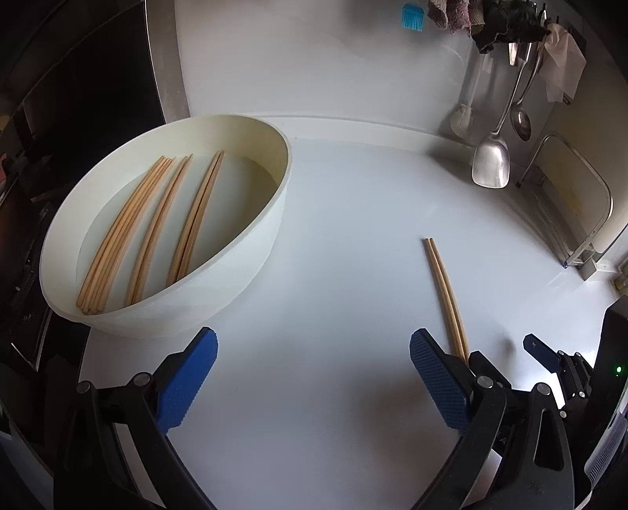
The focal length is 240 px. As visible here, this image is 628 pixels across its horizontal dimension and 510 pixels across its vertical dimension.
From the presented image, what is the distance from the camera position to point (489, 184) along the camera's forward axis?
312 millimetres

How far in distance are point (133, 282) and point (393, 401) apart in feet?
0.772

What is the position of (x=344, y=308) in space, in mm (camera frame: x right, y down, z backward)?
(25, 39, -198)

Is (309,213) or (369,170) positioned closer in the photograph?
(309,213)

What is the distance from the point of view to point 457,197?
0.302m

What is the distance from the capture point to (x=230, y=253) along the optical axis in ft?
0.423

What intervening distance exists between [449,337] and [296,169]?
0.889 ft

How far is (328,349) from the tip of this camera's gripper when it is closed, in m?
0.058

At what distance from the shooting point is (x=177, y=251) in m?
0.188

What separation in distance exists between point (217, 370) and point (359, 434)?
0.116m

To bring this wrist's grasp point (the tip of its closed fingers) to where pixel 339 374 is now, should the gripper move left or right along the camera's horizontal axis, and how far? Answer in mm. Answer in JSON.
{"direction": "right", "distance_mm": 19}

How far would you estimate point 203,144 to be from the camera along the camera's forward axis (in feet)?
0.918

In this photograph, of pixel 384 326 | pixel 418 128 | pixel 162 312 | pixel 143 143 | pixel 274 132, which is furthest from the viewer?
pixel 418 128

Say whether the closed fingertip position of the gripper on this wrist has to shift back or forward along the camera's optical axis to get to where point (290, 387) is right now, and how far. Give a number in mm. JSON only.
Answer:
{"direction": "forward", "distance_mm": 28}

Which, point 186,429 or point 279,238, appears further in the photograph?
point 279,238

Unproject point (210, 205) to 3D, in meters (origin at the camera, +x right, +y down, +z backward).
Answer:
(-0.106, -0.059, -0.228)

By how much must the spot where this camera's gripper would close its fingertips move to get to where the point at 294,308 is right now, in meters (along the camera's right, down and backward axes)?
(-0.016, 0.003, -0.066)

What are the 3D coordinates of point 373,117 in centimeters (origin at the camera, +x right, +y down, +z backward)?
(9.9, -23.9, -34.0)

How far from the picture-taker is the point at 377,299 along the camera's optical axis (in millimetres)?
204

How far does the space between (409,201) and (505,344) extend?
20.6cm

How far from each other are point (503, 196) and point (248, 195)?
0.423 metres

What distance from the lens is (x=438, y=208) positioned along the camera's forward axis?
28.1 cm

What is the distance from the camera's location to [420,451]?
0.418 ft

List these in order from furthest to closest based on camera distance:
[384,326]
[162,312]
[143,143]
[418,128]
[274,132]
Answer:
[418,128] → [143,143] → [274,132] → [384,326] → [162,312]

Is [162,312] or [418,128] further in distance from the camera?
[418,128]

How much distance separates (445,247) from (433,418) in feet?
0.593

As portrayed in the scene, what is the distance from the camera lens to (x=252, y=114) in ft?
1.118
